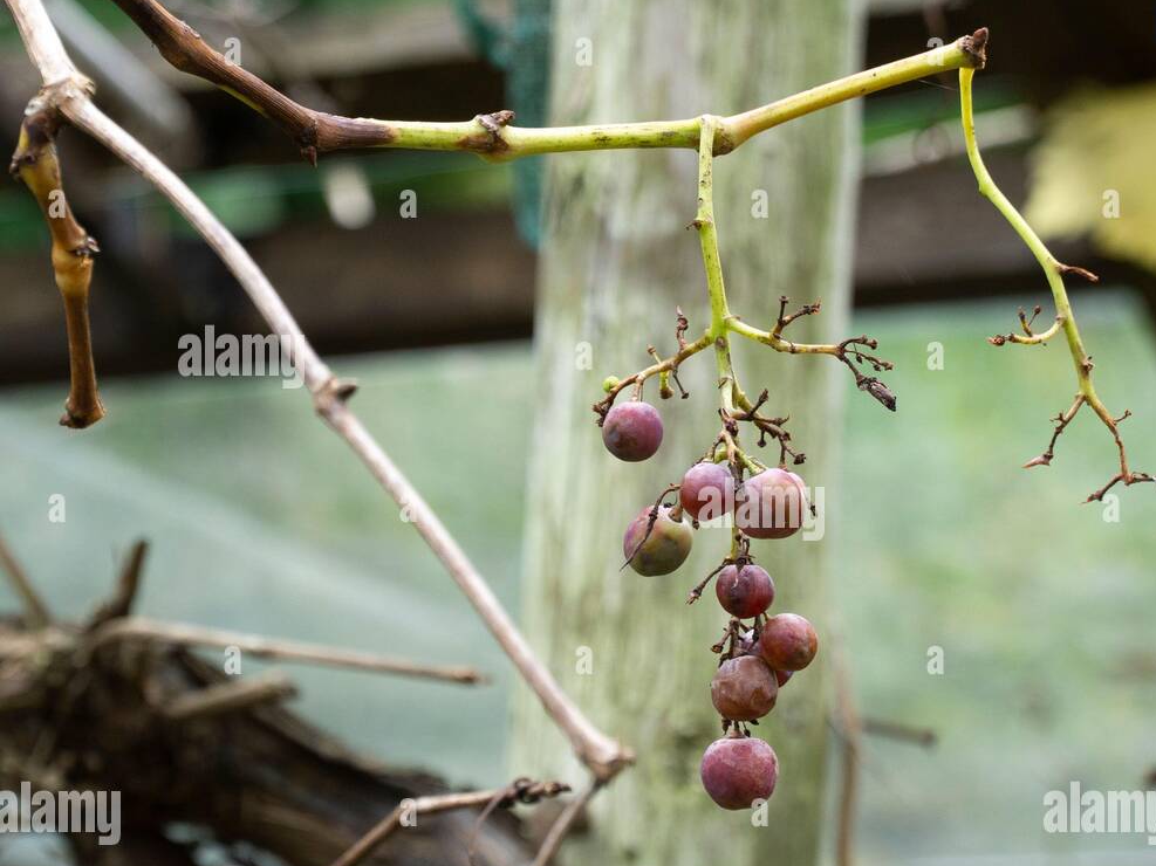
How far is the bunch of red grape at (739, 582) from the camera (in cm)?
102.2
